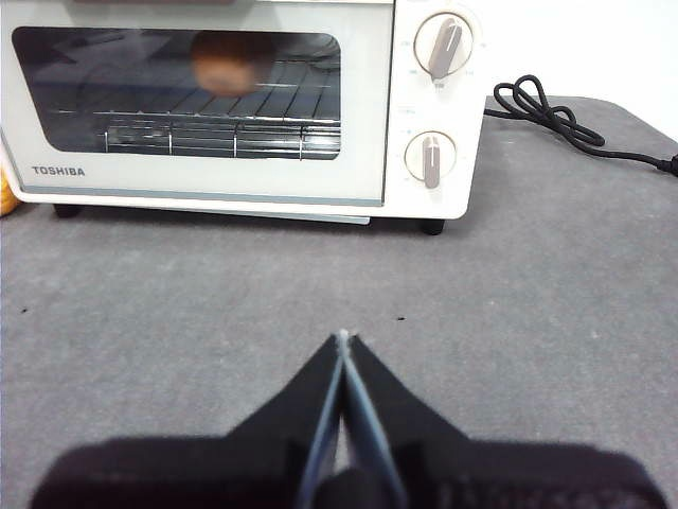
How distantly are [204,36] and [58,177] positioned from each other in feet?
0.543

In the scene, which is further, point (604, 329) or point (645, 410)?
point (604, 329)

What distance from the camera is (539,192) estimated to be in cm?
47.4

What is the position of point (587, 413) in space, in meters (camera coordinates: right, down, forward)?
(0.129, 0.086, 0.258)

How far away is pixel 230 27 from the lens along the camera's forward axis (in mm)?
304

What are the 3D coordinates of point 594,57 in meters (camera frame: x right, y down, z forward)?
(0.366, -0.289, 0.709)

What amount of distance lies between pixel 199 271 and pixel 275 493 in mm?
313

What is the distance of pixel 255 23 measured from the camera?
0.301 m

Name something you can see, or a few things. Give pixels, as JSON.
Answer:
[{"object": "wire rack", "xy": [212, 124]}]

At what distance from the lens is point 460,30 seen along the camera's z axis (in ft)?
0.954

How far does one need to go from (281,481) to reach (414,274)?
308mm

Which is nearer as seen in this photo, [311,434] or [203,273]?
[311,434]

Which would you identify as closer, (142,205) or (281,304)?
(281,304)

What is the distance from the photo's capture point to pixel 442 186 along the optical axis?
35.4cm

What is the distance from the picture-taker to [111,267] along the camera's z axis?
1.150 feet

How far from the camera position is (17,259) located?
1.162 ft

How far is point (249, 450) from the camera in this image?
0.056 m

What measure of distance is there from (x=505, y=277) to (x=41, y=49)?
0.358 metres
